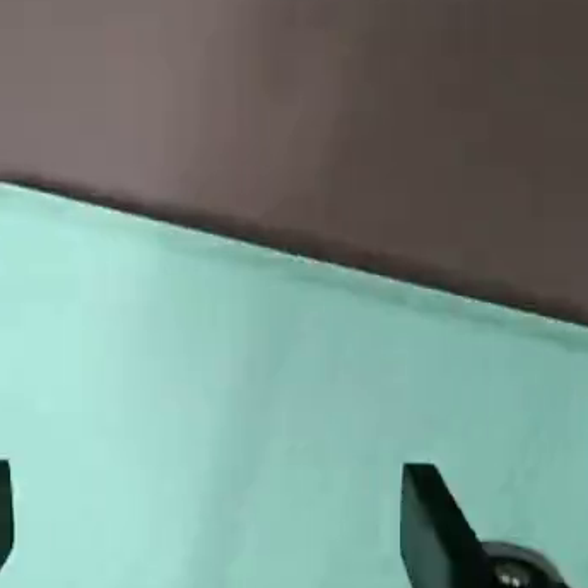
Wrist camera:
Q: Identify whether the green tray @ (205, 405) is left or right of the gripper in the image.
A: left
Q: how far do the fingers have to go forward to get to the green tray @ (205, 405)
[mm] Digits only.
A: 163
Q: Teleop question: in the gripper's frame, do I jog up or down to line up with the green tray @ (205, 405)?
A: down
